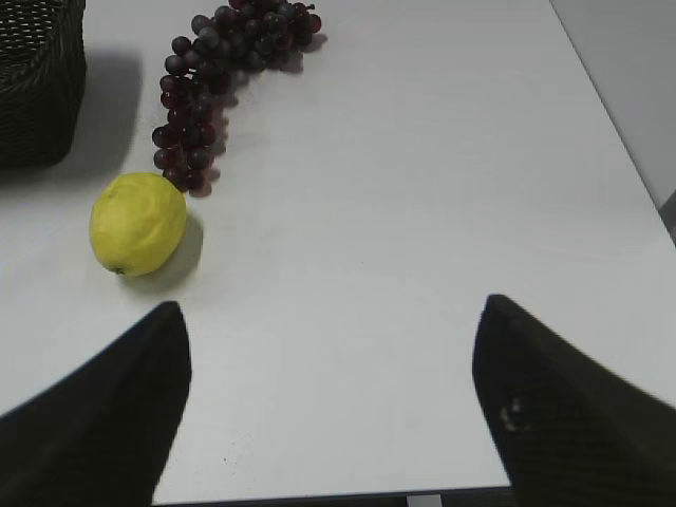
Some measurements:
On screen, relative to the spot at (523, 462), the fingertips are higher.
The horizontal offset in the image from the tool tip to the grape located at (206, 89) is 0.110 metres left.
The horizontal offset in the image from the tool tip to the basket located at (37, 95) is 0.209 metres left.
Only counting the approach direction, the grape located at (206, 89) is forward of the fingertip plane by 0.391 metres.
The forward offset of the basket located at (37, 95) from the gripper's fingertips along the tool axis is 0.291 metres.
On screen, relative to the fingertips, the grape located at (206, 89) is higher.
